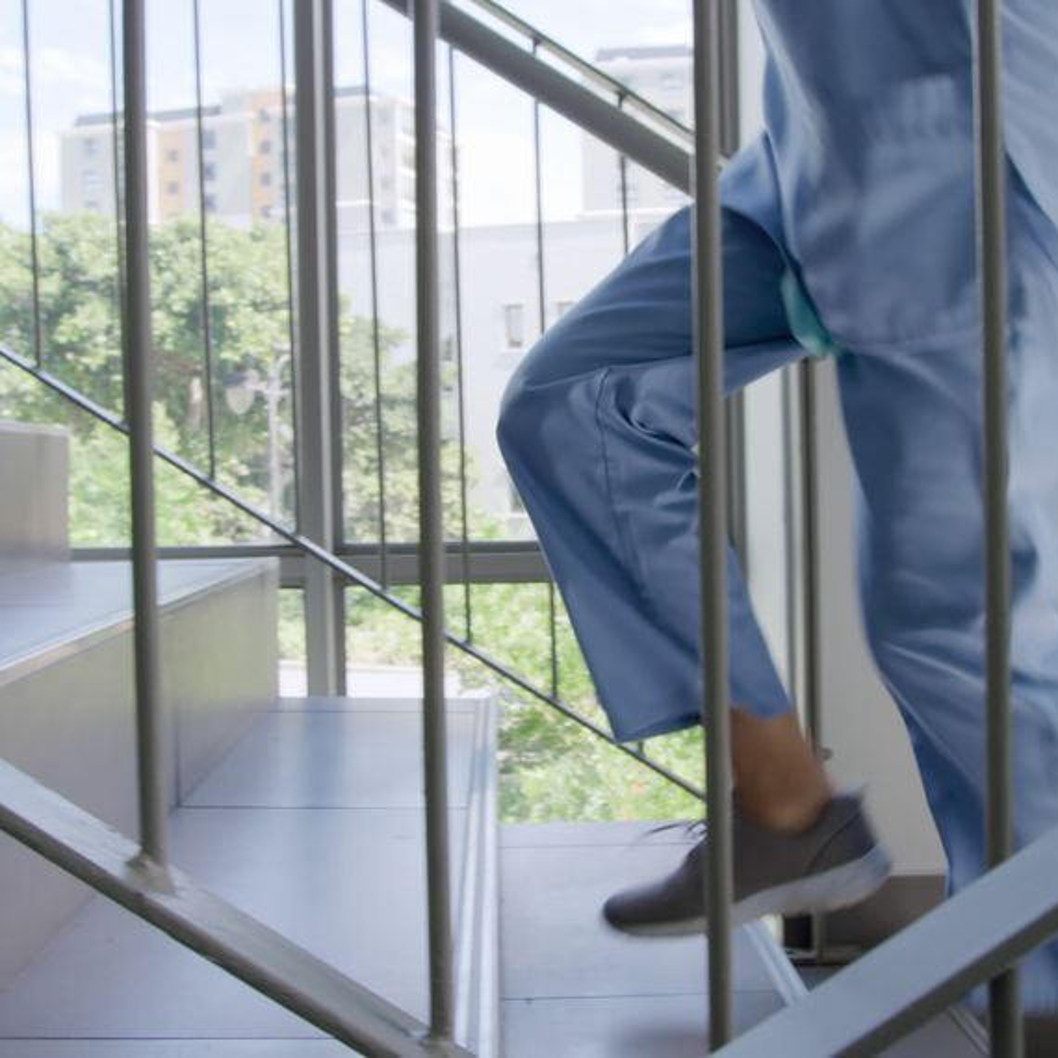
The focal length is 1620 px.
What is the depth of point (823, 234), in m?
1.477
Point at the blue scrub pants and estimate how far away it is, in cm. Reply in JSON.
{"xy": [906, 546], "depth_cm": 147.8}
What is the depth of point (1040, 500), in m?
1.481
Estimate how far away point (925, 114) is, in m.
1.418
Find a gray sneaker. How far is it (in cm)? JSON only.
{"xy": [765, 875], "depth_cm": 157.5}
